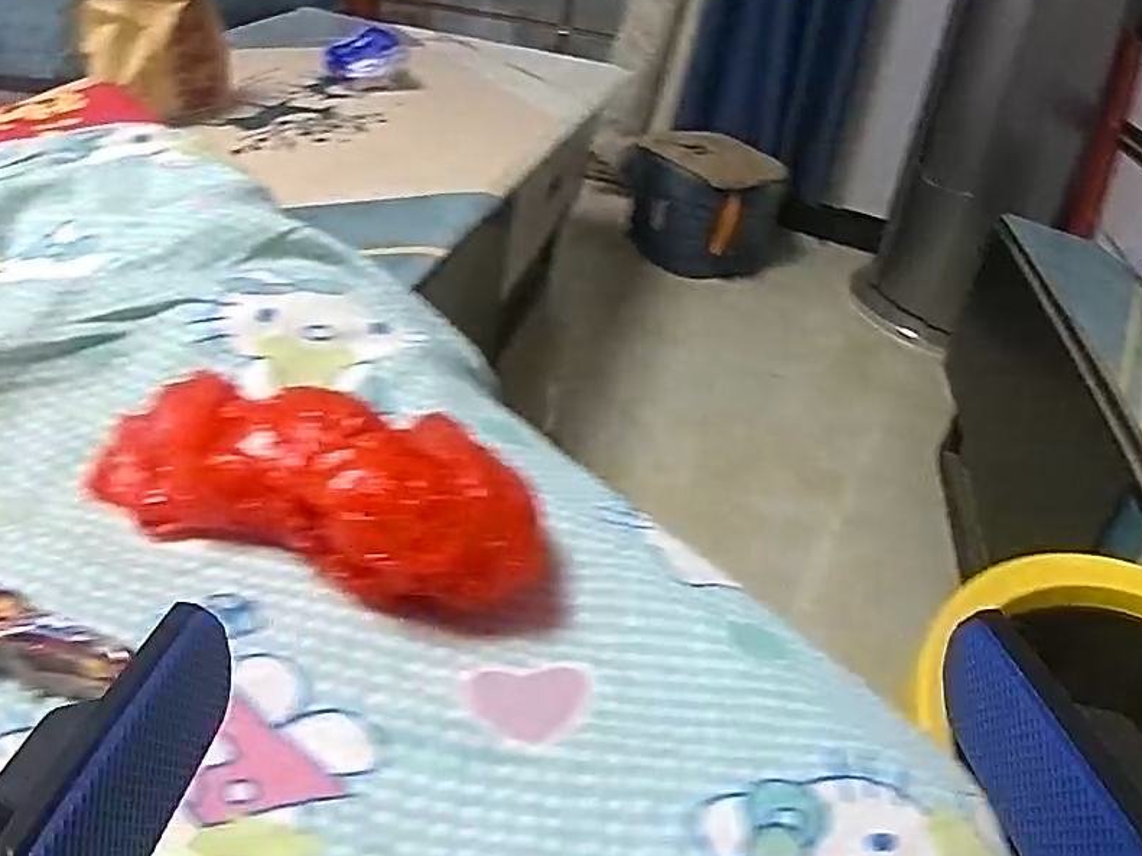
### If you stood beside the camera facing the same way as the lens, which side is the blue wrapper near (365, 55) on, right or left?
Left

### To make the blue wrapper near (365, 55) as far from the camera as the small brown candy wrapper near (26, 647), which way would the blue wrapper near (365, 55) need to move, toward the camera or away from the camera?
Toward the camera

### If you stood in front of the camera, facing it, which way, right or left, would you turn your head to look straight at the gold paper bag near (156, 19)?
Right

